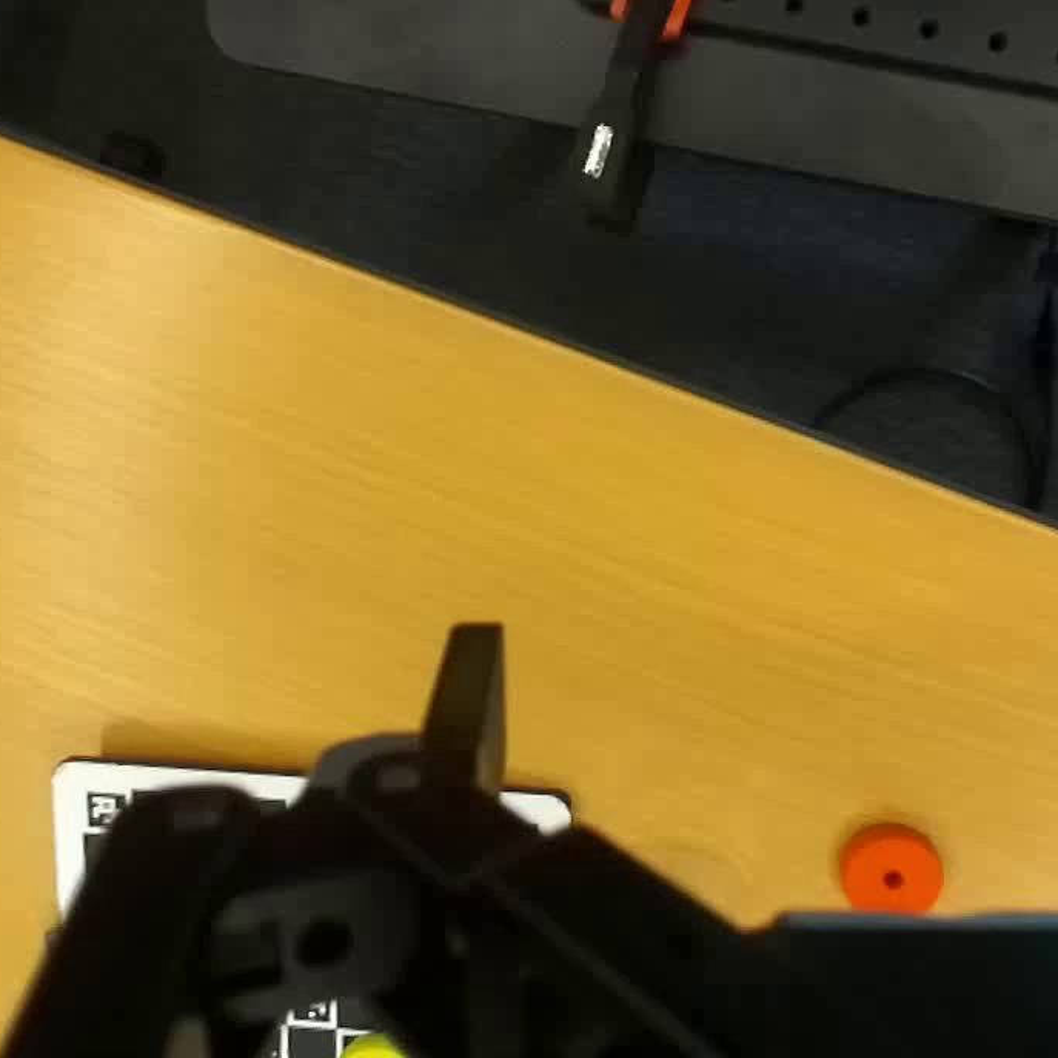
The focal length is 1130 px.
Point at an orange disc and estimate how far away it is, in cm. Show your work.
Pixel: (892, 867)
Edge pixels: (837, 868), (943, 868)
Span in pixels = 943 - 837 = 106 px
True span: about 3.8 cm
Depth = focal length * true span / span in pixels = 1130 * 3.8 / 106 = 40.5 cm
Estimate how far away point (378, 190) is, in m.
1.326
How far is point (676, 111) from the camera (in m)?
0.460
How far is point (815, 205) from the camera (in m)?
1.267
